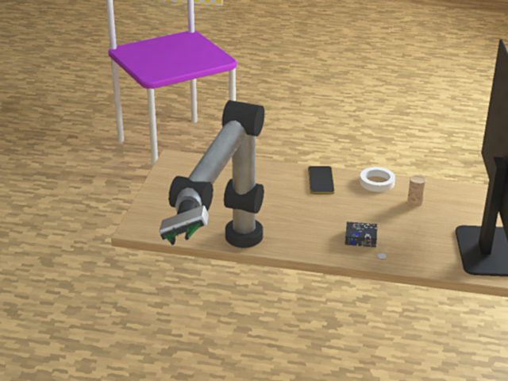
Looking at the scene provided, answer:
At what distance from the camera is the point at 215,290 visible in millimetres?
3254

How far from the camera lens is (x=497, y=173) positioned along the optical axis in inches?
89.76

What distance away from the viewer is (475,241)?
8.087ft

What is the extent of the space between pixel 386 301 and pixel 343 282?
0.179 meters

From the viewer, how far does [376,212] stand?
260.1 cm

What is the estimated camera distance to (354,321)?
3.116 meters

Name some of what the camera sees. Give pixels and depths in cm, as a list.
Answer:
- cylinder [416,190]: 259.7 cm

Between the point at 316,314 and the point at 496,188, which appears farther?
the point at 316,314

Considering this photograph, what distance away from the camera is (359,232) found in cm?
246.5

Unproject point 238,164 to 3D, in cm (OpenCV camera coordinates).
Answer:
(-4.0, -6.7, 233.2)

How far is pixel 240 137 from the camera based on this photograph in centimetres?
225.6

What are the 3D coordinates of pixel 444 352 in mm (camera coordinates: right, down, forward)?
(628, 536, 2984)

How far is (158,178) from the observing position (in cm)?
275.2

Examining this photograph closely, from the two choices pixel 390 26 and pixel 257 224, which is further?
pixel 390 26

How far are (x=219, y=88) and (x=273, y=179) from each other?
77.47 inches

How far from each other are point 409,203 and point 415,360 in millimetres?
613

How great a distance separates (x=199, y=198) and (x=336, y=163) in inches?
74.85

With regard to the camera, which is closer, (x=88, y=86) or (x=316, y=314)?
(x=316, y=314)
